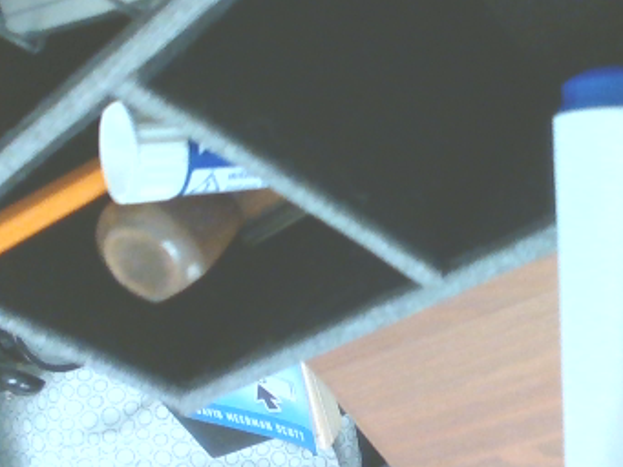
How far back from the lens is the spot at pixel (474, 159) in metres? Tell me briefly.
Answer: 0.229m from the camera.
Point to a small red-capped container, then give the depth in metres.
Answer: I can't tell, because I don't see any small red-capped container.
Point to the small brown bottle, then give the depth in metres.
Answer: (168, 250), 0.242m
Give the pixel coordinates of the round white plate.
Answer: I don't see a round white plate.
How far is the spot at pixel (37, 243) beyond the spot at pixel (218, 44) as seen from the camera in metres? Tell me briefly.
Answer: By about 0.071m.
